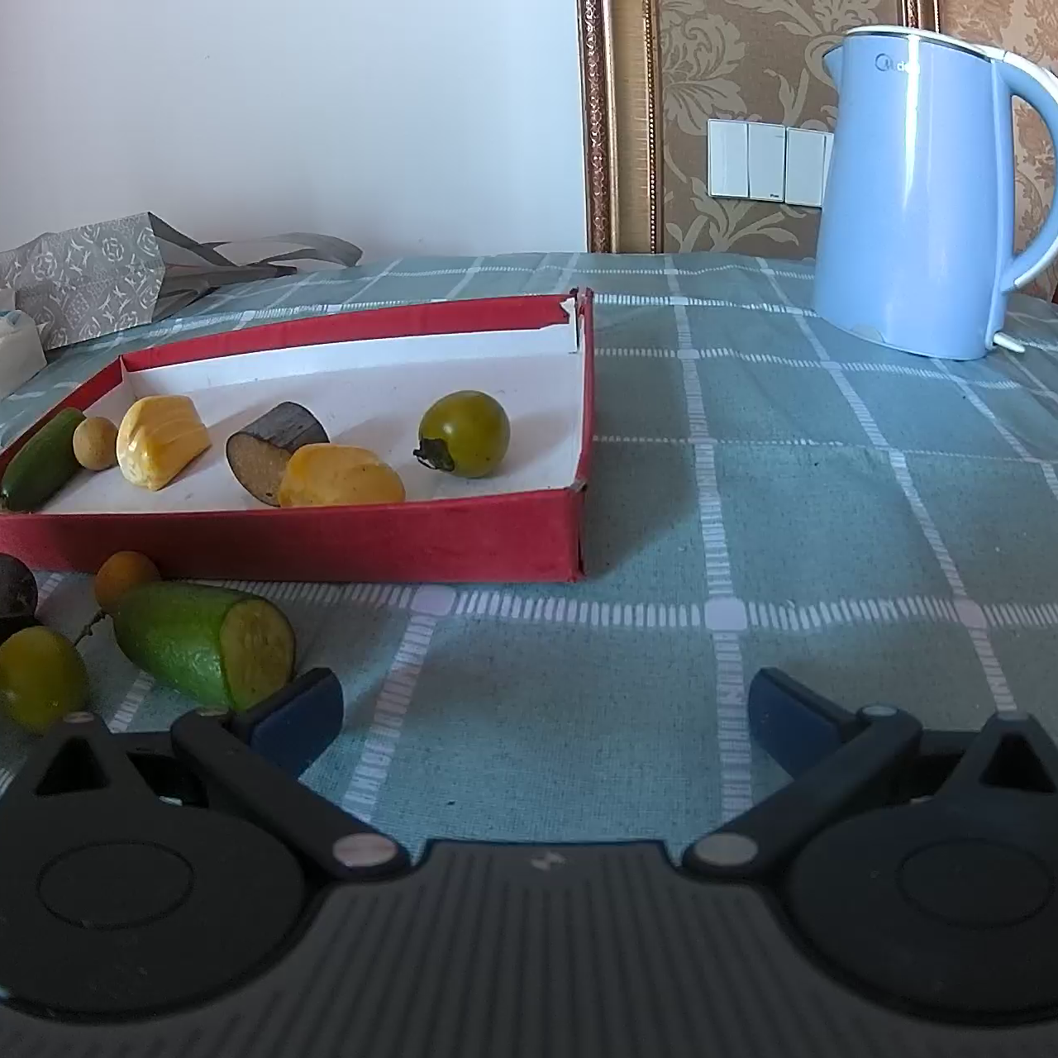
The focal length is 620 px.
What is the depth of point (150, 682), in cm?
16.6
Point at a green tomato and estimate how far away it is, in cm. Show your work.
Pixel: (464, 426)
Edges: (420, 421), (508, 443)
Apparent span = √((508 − 420)² + (443 − 421)²) = 91 px
Real span ≈ 3.4 cm
Distance = focal length × real span ÷ apparent span = 620 × 3.4 ÷ 91 = 23.2 cm
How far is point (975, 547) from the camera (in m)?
0.197
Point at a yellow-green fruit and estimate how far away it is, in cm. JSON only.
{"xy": [37, 673], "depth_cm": 13.3}
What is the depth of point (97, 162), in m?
0.673
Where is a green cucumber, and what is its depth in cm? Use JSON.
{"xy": [212, 643], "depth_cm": 14.0}
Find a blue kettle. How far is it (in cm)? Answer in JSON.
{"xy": [919, 266], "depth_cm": 33.4}
